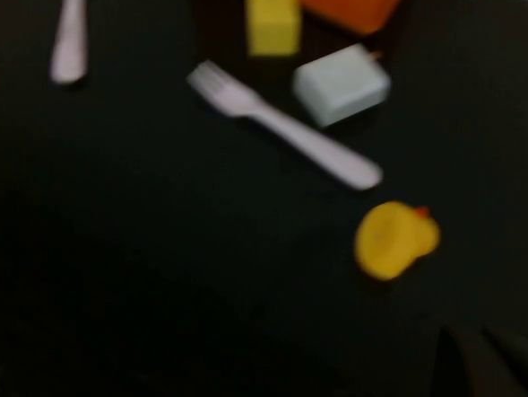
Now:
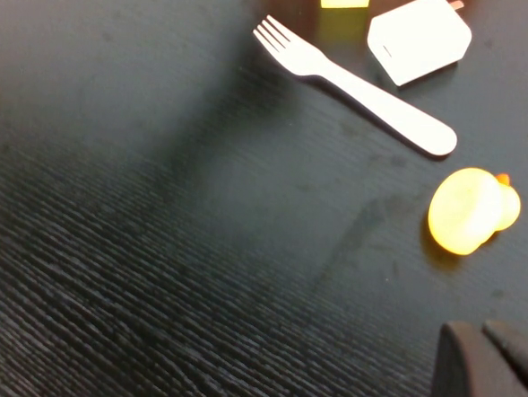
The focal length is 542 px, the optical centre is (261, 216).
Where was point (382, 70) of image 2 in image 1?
[311, 112]
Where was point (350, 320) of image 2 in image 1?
[289, 343]
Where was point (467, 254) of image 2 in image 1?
[392, 279]
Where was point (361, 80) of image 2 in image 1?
[294, 122]
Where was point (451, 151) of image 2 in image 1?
[376, 185]
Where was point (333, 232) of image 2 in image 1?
[273, 262]
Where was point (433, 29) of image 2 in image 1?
[355, 77]
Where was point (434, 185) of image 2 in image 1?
[360, 217]
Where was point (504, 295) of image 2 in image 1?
[424, 314]
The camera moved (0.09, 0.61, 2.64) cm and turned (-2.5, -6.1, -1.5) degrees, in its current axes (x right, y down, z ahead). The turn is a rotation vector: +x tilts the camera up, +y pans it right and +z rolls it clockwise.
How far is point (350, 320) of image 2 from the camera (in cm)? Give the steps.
Match in image 1: (289, 343)
Lens distortion: small
Corrected for the turn = (289, 343) rotated by (2.5, 6.1, 1.5) degrees = (344, 321)
Shift in x = 344 - 350 = -6 px, too small to triangulate
Depth ≈ 31.3 cm
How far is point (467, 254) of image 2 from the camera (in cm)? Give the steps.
Match in image 1: (392, 279)
Lens distortion: small
Corrected for the turn = (392, 279) rotated by (2.5, 6.1, 1.5) degrees = (453, 261)
Shift in x = 453 - 467 = -14 px
Pixels from centre = 453 - 261 = 192 px
Depth = (focal length * move right - pixels from centre * move ahead) / shift = (542 * 0.09 - 192 * 2.64) / (-14) = (48.78 - 506.88) / (-14) = -458.1 / (-14) = 32.7 cm
